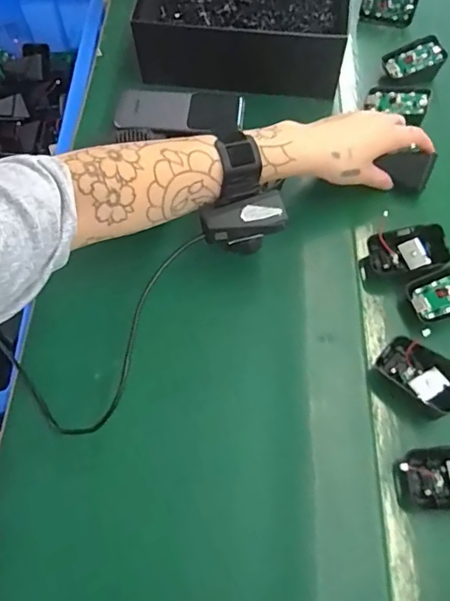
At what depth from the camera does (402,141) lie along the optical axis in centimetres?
47.2

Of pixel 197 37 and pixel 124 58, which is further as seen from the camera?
pixel 124 58

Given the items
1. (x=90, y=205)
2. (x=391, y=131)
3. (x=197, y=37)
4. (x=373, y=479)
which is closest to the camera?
(x=90, y=205)

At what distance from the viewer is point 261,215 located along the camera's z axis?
41.6 centimetres

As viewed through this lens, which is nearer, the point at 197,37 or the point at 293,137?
the point at 293,137

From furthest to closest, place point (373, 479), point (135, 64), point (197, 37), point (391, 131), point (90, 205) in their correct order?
1. point (135, 64)
2. point (197, 37)
3. point (391, 131)
4. point (373, 479)
5. point (90, 205)

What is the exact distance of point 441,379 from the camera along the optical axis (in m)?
0.428

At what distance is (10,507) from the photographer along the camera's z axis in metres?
0.401

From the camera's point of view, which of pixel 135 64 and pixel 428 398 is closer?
pixel 428 398

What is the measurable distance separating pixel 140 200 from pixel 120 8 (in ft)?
1.339

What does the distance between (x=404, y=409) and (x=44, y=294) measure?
322 mm

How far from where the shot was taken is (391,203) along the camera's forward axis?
20.68 inches

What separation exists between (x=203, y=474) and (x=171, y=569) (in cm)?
6.7

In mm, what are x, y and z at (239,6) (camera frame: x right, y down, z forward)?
(18, -365, 597)

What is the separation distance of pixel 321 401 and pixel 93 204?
0.796 feet

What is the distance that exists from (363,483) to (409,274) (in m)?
0.184

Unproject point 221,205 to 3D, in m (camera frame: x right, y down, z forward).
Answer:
(-0.003, -0.080, 0.420)

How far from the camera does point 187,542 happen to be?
0.404m

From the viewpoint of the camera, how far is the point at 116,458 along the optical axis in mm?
426

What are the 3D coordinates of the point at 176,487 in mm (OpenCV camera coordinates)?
(-38, 144, 420)

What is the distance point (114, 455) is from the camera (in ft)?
1.399

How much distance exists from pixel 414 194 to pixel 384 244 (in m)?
0.081

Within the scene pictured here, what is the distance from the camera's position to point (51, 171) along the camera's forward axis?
0.343 meters
